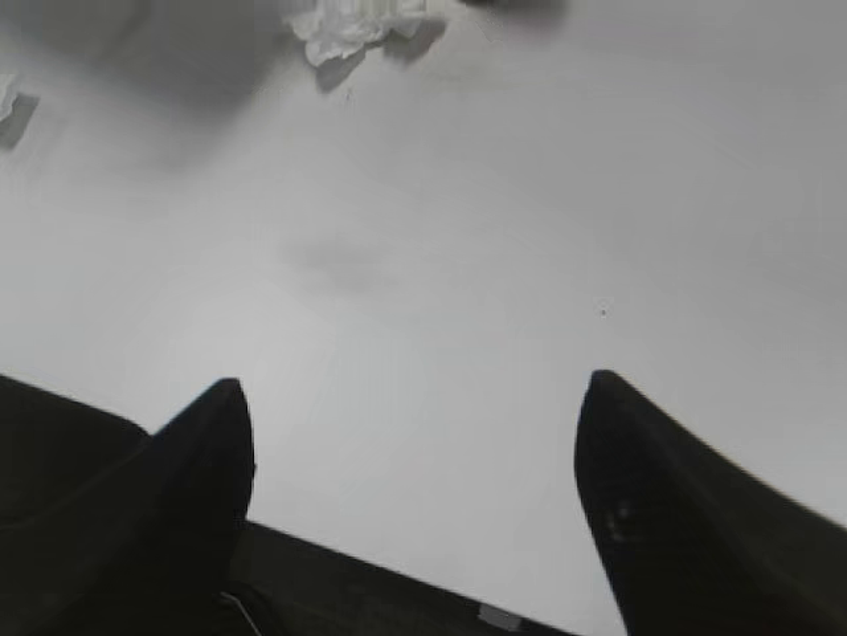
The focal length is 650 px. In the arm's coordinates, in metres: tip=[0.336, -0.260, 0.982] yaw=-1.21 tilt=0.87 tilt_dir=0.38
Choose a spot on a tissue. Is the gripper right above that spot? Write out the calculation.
Tissue: pixel (355, 24)
Going straight down, the gripper lands at: (422, 530)
Offset right in the image ≈ -0.036 m
Offset up in the image ≈ 0.286 m
Image right, in the arm's axes = (cos(yaw), sin(yaw)) = (cos(-1.21), sin(-1.21)) = (0.353, -0.936)
Image up, in the arm's axes = (-sin(yaw), cos(yaw)) = (0.936, 0.353)
Move = offset right * image right + offset up * image up = -0.036 * (0.353, -0.936) + 0.286 * (0.936, 0.353) = (0.255, 0.135) m
Goal = tip + move = (0.336, -0.260) + (0.255, 0.135) = (0.591, -0.125) m
Length of the move = sqrt(0.255^2 + 0.135^2) = 0.289 m
Lined up (within 0.02 m)? 0.289 >= 0.02, so no
